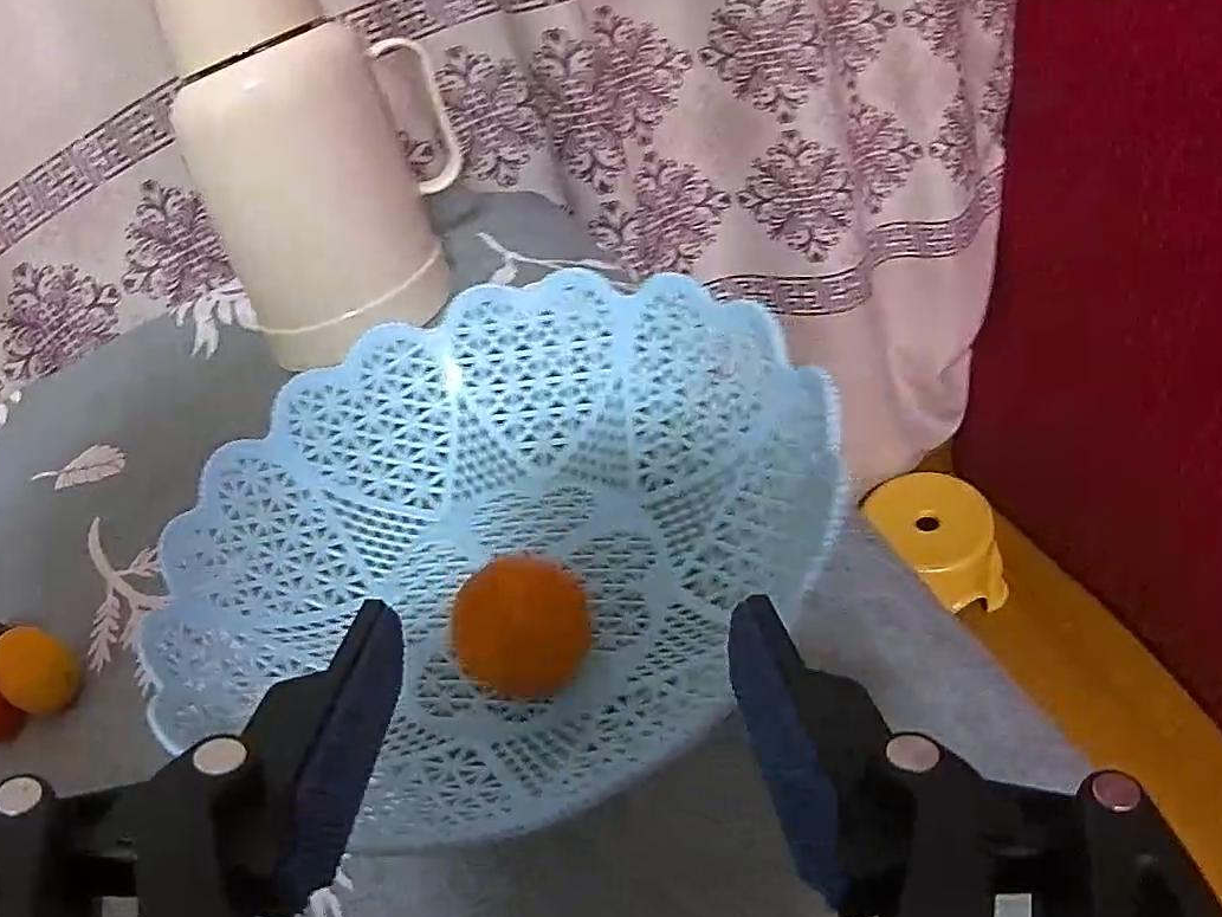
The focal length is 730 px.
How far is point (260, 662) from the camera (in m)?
0.212
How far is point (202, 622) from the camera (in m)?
0.210
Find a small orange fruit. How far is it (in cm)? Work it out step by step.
Position in the image: (521, 625)
Endpoints: (447, 627), (590, 627)
Apparent span = 590 - 447 = 143 px
Real span ≈ 3.9 cm
Distance from the camera = focal length * real span / apparent span = 730 * 3.9 / 143 = 19.9 cm
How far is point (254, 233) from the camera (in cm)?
36.3
